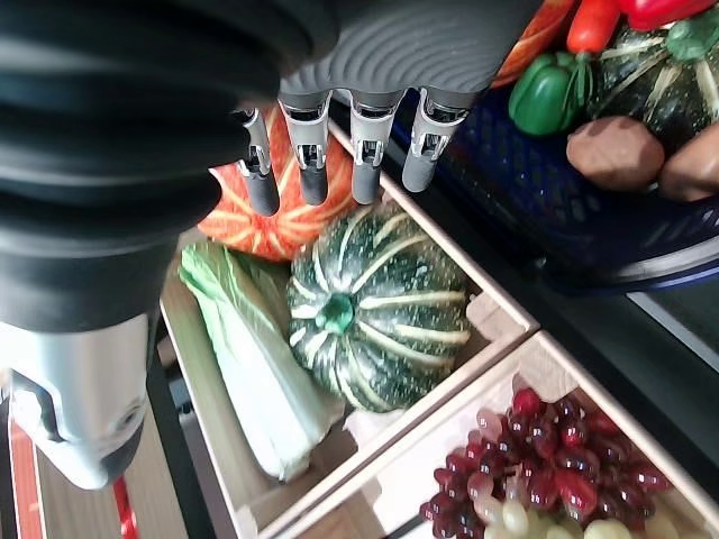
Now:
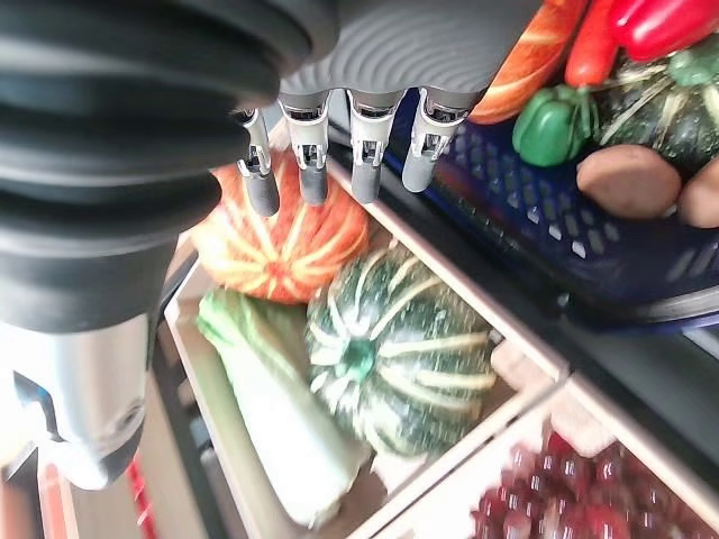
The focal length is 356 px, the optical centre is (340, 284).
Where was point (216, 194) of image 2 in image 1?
on the gripper
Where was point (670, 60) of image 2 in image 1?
[668, 32]
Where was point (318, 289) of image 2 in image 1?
[303, 245]
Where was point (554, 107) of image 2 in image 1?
[552, 73]
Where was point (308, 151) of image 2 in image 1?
on the gripper
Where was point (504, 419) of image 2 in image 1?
[475, 368]
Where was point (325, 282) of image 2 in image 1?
[310, 239]
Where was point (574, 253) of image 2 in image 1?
[556, 219]
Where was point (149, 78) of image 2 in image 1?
on the gripper
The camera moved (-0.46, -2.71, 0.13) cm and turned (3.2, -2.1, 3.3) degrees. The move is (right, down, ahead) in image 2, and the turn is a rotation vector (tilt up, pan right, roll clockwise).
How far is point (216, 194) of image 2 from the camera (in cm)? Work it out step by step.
In image 1: it moves with the camera, so can't triangulate
Estimated depth ≈ 6.5 cm
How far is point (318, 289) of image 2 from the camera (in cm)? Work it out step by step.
In image 1: (303, 245)
Lens distortion: small
Without the rotation = (303, 245) rotated by (-3.2, 2.1, -3.3) degrees = (315, 267)
Shift in y = 267 − 289 = -22 px
Pixels from centre = 267 − 284 = -17 px
Depth = (focal length × move down − pixels from centre × move ahead) / shift = (356 × (-2.71) − (-17) × 0.13) / (-22) = (-964.76 − (-2.21)) / (-22) = -962.55 / (-22) = 43.8 cm
